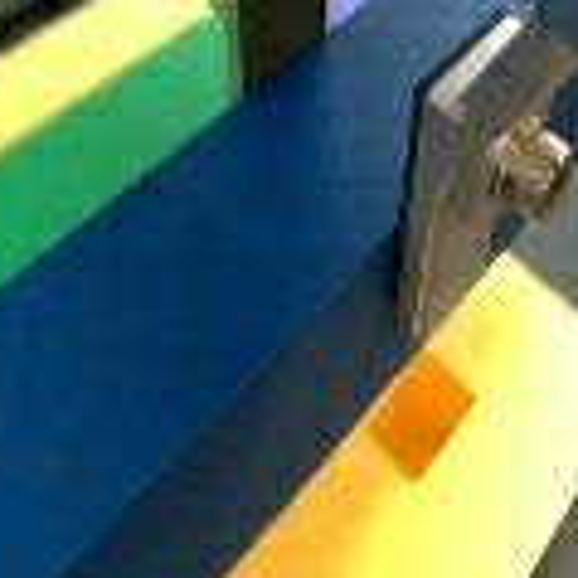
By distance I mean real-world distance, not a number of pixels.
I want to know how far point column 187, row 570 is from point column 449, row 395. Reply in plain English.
From point column 187, row 570 to point column 449, row 395 it is 14.1 cm.
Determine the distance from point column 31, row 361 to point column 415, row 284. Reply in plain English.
The estimated distance from point column 415, row 284 to point column 31, row 361 is 5.9 cm.
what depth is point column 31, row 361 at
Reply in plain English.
Along the camera's viewing axis, point column 31, row 361 is 10.7 cm out.
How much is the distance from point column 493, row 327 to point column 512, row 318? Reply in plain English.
The straight-line distance between point column 493, row 327 and point column 512, row 318 is 0.8 cm.
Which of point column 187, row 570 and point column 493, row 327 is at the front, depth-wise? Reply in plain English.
In the depth comparison of point column 187, row 570 and point column 493, row 327, the closer one is point column 187, row 570.
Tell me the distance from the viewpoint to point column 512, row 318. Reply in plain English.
In this image, the depth of point column 512, row 318 is roughly 24.7 cm.
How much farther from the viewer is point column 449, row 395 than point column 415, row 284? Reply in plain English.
Point column 449, row 395 is more remote from the camera than point column 415, row 284 by 11.6 cm.
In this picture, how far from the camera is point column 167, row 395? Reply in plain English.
Point column 167, row 395 sits 10.4 cm from the camera.
